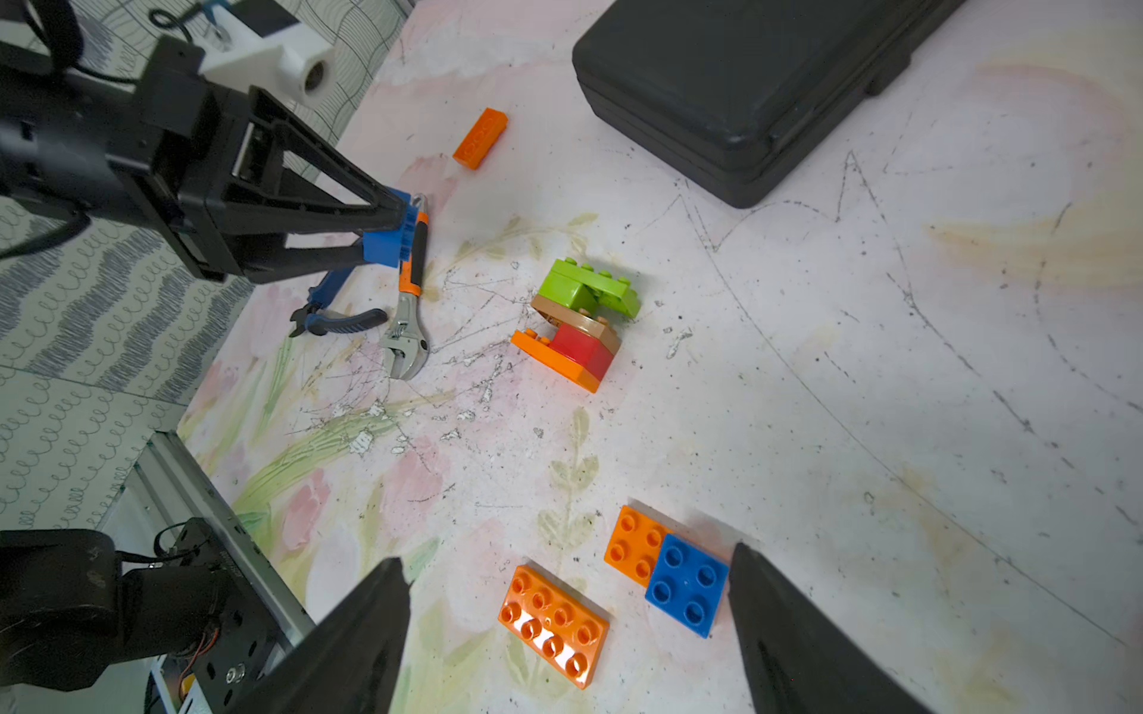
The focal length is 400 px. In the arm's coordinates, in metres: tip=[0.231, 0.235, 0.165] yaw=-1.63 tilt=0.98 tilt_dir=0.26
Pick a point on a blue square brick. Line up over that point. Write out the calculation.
Blue square brick: at (686, 594)
Spot straight below the gripper: (674, 566)
Offset right in the image ≈ 0.005 m
Offset up in the image ≈ -0.012 m
Image right, in the arm's axes = (cos(yaw), sin(yaw)) = (cos(-1.63), sin(-1.63)) = (-0.059, -0.998)
Image up, in the arm's axes = (-sin(yaw), cos(yaw)) = (0.998, -0.059)
Move = offset right · image right + offset up · image up = 0.005 · (-0.059, -0.998) + (-0.012) · (0.998, -0.059) = (-0.012, -0.004) m
Goal = tip + move = (0.231, 0.235) + (-0.012, -0.004) = (0.219, 0.231) m
Length of the move = √((-0.012)² + (-0.004)²) = 0.013 m
Lined up before the move (within 0.02 m)? 0.013 < 0.02, so yes
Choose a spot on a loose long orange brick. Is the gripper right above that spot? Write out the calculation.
Loose long orange brick: at (553, 625)
Spot straight below the gripper: (674, 566)
Offset right in the image ≈ -0.076 m
Offset up in the image ≈ -0.031 m
Image right, in the arm's axes = (cos(yaw), sin(yaw)) = (cos(-1.63), sin(-1.63)) = (-0.059, -0.998)
Image up, in the arm's axes = (-sin(yaw), cos(yaw)) = (0.998, -0.059)
Move = offset right · image right + offset up · image up = -0.076 · (-0.059, -0.998) + (-0.031) · (0.998, -0.059) = (-0.026, 0.078) m
Goal = tip + move = (0.231, 0.235) + (-0.026, 0.078) = (0.205, 0.313) m
Length of the move = √((-0.026)² + 0.078²) = 0.082 m
Lined up (within 0.02 m)? 0.082 ≥ 0.02, so no
